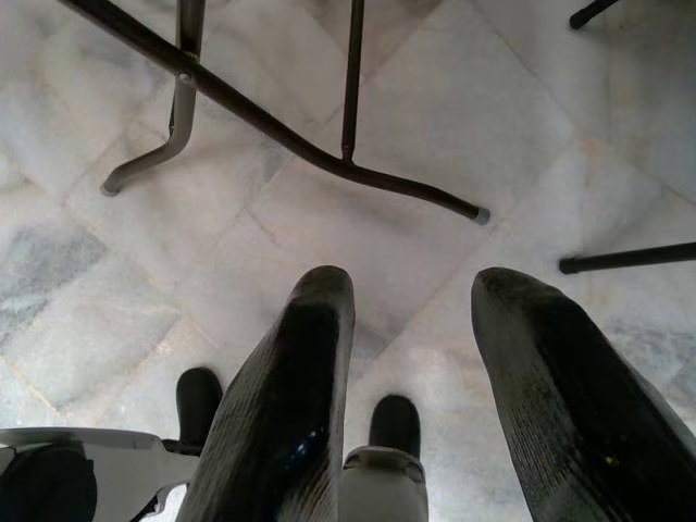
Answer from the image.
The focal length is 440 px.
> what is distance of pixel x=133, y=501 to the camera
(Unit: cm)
38.4cm.
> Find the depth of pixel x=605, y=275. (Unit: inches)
25.3in.
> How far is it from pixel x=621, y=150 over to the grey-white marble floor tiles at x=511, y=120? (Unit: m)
0.173m.
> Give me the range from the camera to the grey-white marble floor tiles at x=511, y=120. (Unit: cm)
70.4cm.
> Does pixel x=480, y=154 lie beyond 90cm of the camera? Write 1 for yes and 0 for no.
0
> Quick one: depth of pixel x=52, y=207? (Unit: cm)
76.9cm.
